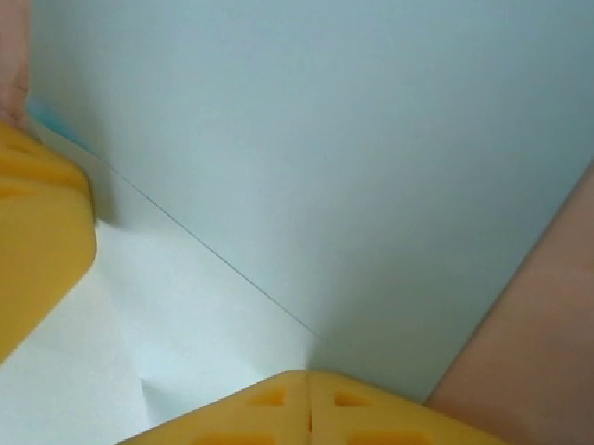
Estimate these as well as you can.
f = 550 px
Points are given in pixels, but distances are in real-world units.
The vector from the spot at (89, 195) to the spot at (252, 14) has a length of 5.4 cm.
In the real scene, the spot at (437, 259) and the spot at (508, 163) are separated by 1.6 cm, point to point.
A string stretched from the spot at (369, 189) to the spot at (210, 346) would measure 4.9 cm.
